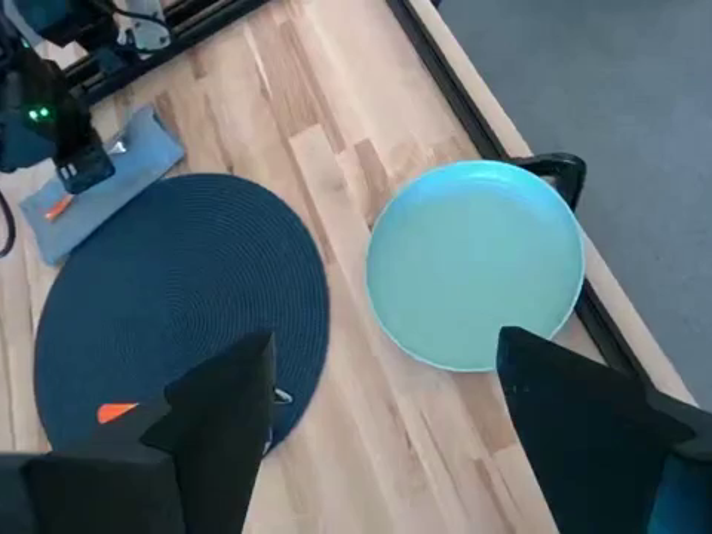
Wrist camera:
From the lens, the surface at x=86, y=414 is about 53.8 cm away.
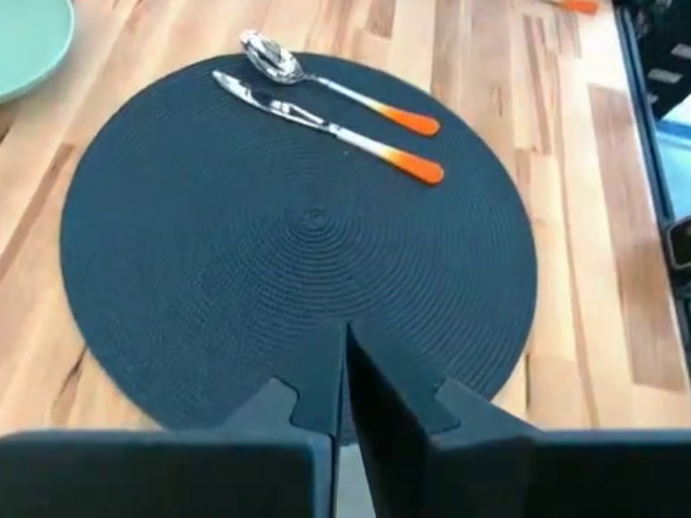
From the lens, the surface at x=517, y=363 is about 38.4 cm away.
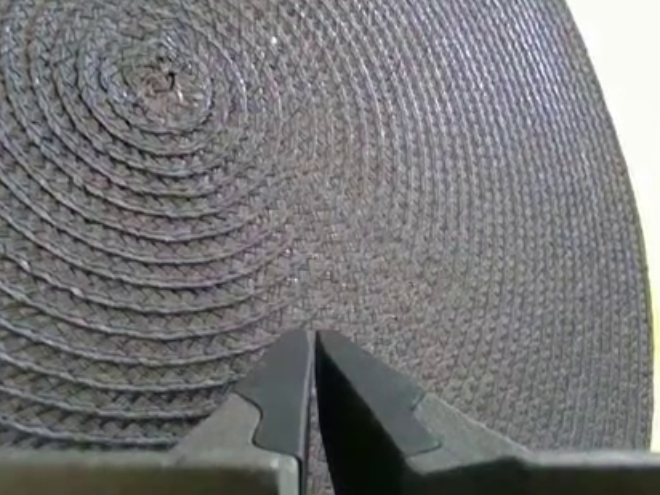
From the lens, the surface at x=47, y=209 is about 10.8 cm away.
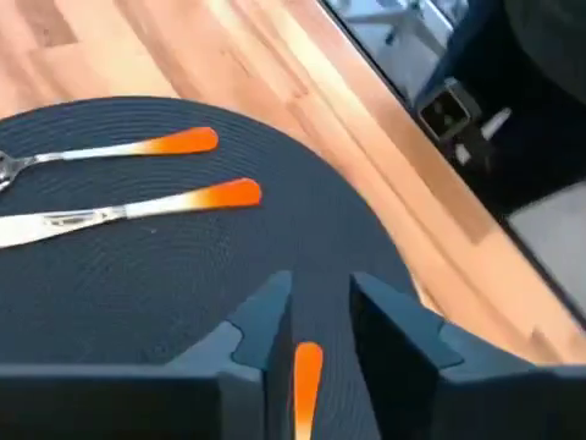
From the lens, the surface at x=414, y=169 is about 44.4 cm away.
